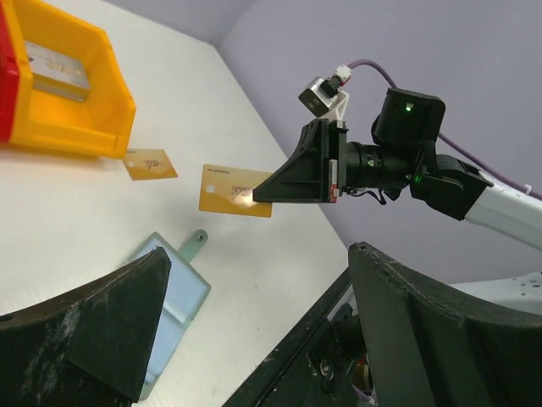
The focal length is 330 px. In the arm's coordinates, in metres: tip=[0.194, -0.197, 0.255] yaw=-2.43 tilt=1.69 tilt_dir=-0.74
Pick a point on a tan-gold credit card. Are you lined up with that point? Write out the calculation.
Tan-gold credit card: pixel (226, 186)
Where the gripper would land if lowered vertically: (53, 395)
Offset right in the picture ≈ 0.047 m
Offset up in the picture ≈ 0.202 m
Picture right, in the arm's axes = (cos(yaw), sin(yaw)) = (cos(-2.43), sin(-2.43)) = (-0.757, -0.653)
Picture up, in the arm's axes = (-sin(yaw), cos(yaw)) = (0.653, -0.757)
Move = offset right · picture right + offset up · picture up = 0.047 · (-0.757, -0.653) + 0.202 · (0.653, -0.757) = (0.096, -0.184) m
Goal = tip + move = (0.194, -0.197) + (0.096, -0.184) = (0.290, -0.381) m
Length of the move = √(0.096² + (-0.184)²) = 0.208 m
Lined up (within 0.02 m)? 0.208 ≥ 0.02, so no
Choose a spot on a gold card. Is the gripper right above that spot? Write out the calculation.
Gold card: pixel (146, 164)
Where the gripper would land if lowered vertically: (53, 395)
Offset right in the picture ≈ -0.020 m (measured parallel to the ground, though from here the point appears right of the landing spot)
Offset up in the picture ≈ 0.303 m
Picture right, in the arm's axes = (cos(yaw), sin(yaw)) = (cos(-2.43), sin(-2.43)) = (-0.757, -0.653)
Picture up, in the arm's axes = (-sin(yaw), cos(yaw)) = (0.653, -0.757)
Move = offset right · picture right + offset up · picture up = -0.020 · (-0.757, -0.653) + 0.303 · (0.653, -0.757) = (0.213, -0.216) m
Goal = tip + move = (0.194, -0.197) + (0.213, -0.216) = (0.407, -0.413) m
Length of the move = √(0.213² + (-0.216)²) = 0.303 m
Lined up (within 0.02 m)? 0.303 ≥ 0.02, so no
